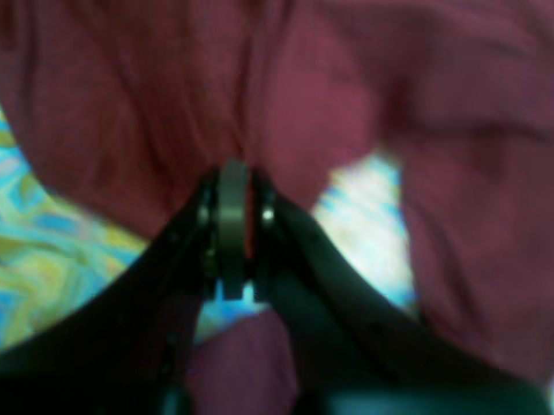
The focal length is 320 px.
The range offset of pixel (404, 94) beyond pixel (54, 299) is 2.8 cm.
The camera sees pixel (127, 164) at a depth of 14.9 cm.
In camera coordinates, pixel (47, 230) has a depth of 14.9 cm.
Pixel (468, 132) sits 17.7 cm from the camera.
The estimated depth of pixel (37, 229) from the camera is 14.9 cm.
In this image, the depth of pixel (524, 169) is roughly 17.9 cm.
